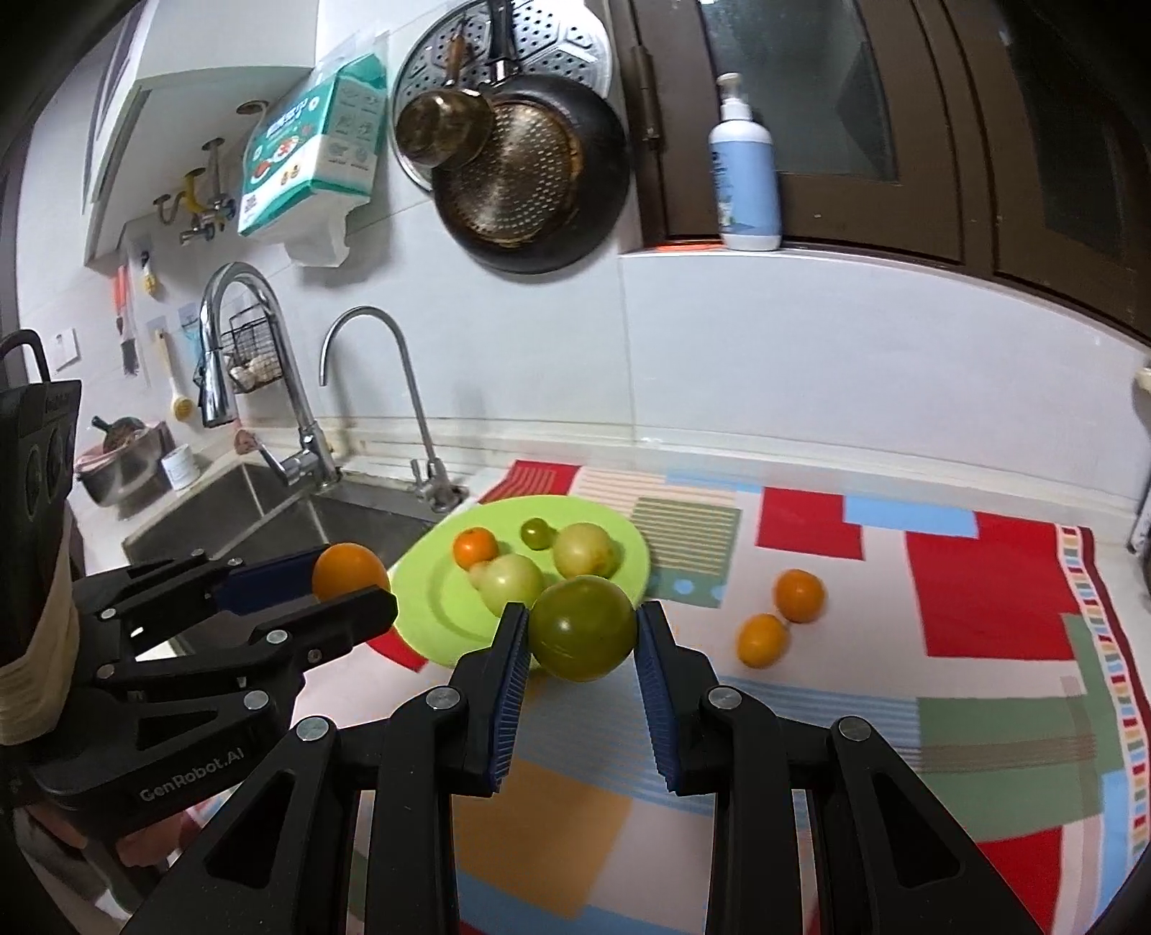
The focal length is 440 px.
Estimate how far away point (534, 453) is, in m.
0.532
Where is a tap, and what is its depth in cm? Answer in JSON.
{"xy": [433, 488], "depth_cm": 49.8}
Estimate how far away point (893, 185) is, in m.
0.277
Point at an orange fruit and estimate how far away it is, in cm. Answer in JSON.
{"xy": [801, 595], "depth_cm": 27.5}
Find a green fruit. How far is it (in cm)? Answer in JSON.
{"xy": [581, 624], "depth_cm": 10.5}
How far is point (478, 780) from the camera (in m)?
0.063
